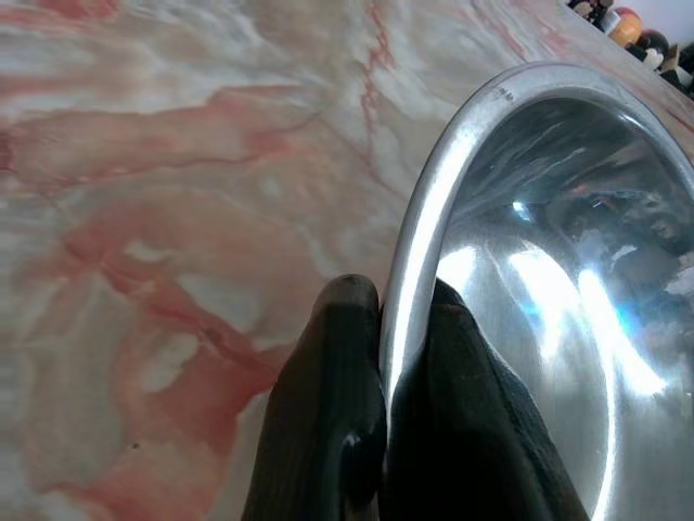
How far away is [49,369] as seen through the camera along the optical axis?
0.140m

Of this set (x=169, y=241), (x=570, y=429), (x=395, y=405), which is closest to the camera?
(x=395, y=405)

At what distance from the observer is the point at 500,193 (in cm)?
13.9

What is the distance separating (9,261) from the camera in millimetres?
152

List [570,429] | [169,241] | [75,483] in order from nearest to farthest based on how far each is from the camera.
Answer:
1. [75,483]
2. [570,429]
3. [169,241]

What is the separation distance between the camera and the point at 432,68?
1.230 ft

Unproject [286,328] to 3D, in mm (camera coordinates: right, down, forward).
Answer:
(-26, 27, 184)

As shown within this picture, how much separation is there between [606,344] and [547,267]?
0.040 metres

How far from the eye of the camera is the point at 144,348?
0.511ft

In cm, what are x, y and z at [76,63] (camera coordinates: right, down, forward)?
(-13.2, -9.6, 21.1)

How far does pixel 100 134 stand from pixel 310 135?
0.108m

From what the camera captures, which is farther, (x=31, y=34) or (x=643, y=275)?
(x=31, y=34)

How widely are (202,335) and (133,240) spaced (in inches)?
1.90

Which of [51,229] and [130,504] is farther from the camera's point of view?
[51,229]

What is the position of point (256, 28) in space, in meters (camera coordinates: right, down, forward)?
(-0.062, -0.155, 0.290)

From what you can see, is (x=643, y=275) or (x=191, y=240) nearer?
(x=643, y=275)

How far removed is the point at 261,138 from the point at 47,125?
0.096 m

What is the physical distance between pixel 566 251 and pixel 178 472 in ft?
0.498

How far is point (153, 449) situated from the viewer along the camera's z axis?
5.50 inches

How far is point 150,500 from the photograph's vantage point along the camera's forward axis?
0.132 meters

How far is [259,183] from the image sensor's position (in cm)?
22.0

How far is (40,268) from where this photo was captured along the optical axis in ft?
0.508

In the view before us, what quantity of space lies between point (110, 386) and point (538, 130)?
15.2 centimetres
